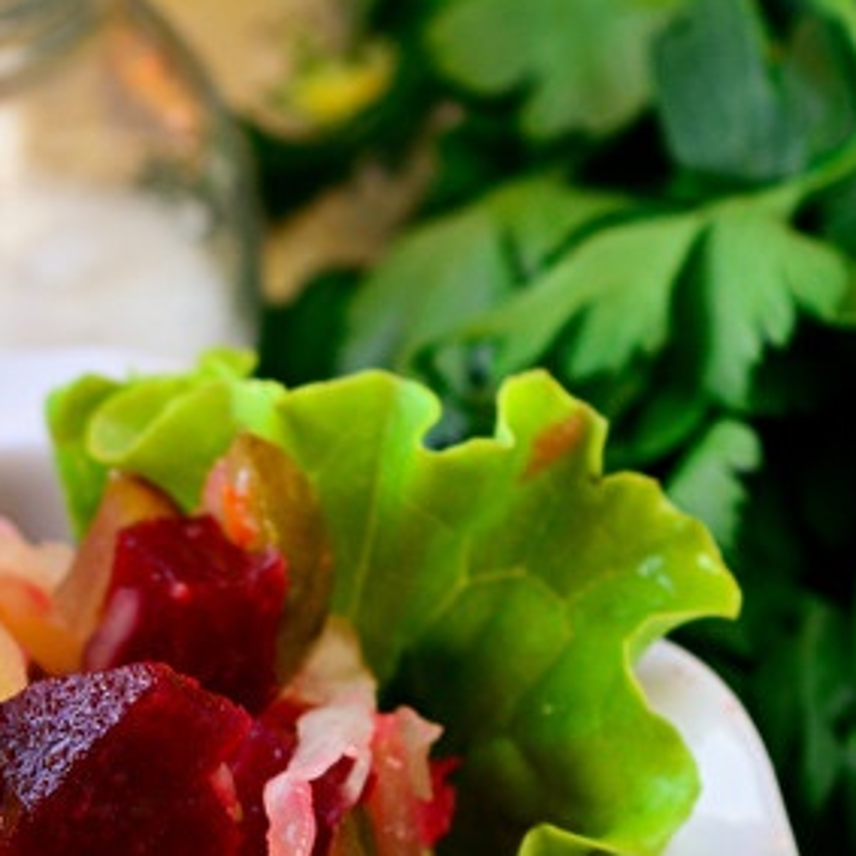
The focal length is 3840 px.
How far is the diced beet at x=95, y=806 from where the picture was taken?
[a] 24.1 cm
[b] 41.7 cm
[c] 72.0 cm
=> [a]
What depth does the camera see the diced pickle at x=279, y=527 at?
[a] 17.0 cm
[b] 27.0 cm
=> [b]
